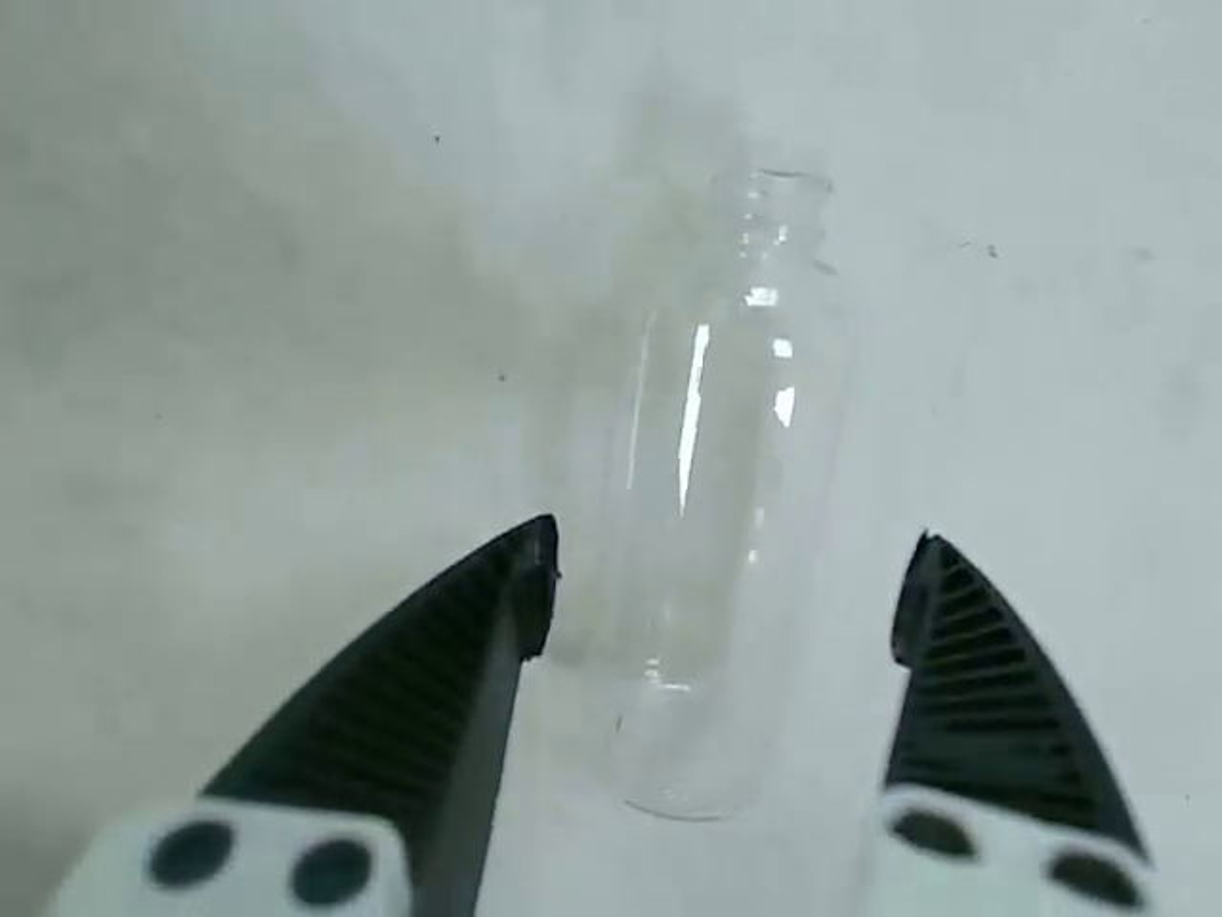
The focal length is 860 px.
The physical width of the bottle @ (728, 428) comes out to 0.04 m.
